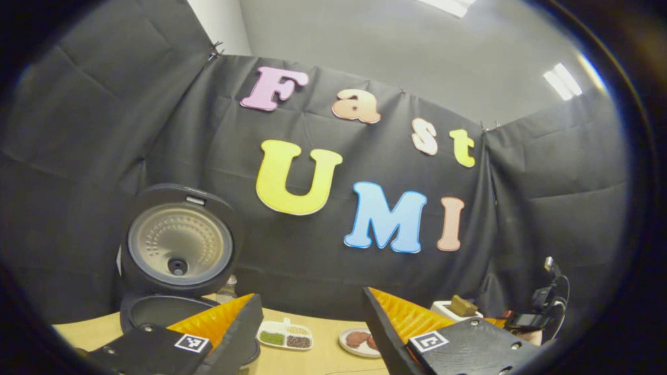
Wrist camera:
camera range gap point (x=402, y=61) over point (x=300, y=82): 92.5 cm.
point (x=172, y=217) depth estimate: 30.0 cm.
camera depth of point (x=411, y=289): 83.9 cm.
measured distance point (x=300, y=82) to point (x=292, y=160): 55.4 cm.
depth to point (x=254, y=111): 94.8 cm.
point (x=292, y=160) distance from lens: 91.6 cm.
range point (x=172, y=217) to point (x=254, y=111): 82.3 cm.
